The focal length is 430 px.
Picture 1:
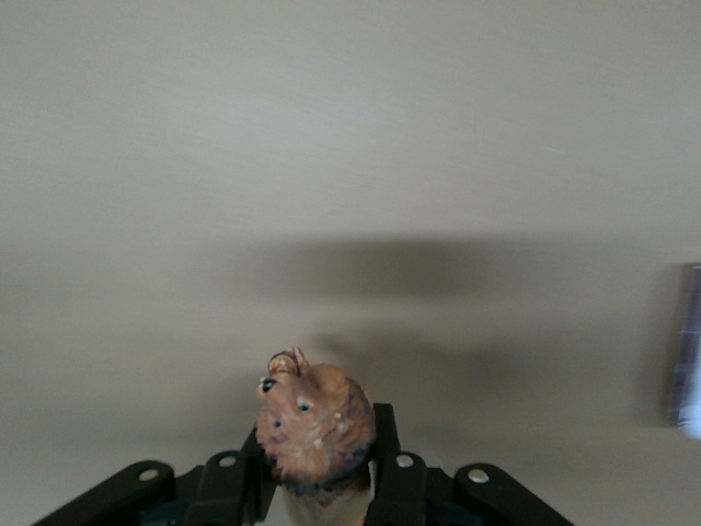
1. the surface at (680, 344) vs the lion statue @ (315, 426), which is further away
the surface at (680, 344)
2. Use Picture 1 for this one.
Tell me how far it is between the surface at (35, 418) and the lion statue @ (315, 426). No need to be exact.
201 mm
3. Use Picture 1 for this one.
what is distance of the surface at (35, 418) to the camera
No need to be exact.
225 mm
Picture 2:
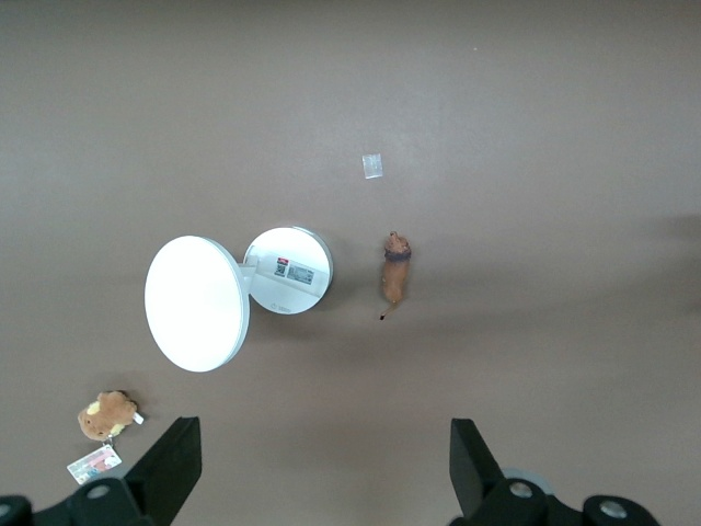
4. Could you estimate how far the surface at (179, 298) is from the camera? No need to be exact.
361 mm
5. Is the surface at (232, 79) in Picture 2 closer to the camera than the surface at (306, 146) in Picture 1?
no
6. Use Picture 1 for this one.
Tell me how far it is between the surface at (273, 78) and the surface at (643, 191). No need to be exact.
182 mm
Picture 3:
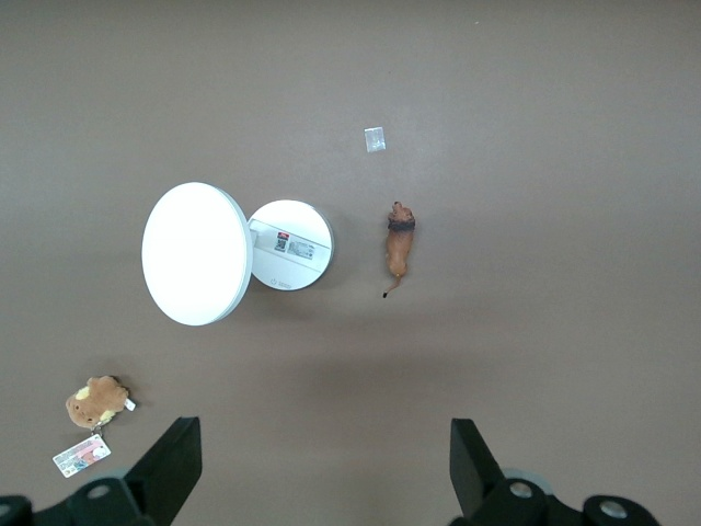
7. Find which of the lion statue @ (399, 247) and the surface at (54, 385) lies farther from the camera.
the surface at (54, 385)
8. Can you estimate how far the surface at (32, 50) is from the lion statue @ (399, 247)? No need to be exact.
556 mm
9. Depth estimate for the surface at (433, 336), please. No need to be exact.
584 mm
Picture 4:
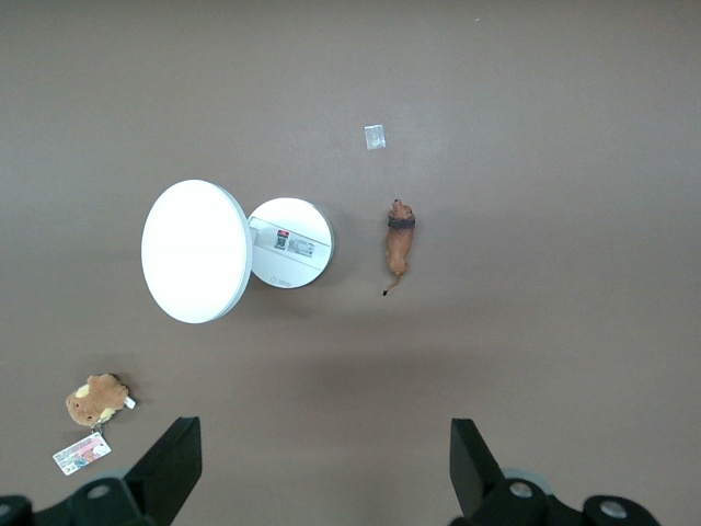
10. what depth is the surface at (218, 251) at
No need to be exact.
328 mm
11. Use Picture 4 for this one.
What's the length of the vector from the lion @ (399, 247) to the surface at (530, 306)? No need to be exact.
205 mm
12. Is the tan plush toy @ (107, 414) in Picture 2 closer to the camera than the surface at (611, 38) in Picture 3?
no
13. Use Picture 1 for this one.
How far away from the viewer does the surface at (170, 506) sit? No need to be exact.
105 mm
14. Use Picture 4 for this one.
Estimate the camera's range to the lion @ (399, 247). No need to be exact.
522 mm
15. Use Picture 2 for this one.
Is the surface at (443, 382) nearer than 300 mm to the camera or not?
no
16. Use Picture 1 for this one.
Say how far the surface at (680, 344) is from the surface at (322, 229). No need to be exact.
190 mm
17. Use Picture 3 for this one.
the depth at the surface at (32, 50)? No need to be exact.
566 mm
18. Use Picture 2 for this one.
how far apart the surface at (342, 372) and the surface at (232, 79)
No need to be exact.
428 mm
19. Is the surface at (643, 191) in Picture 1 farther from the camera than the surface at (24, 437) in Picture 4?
no
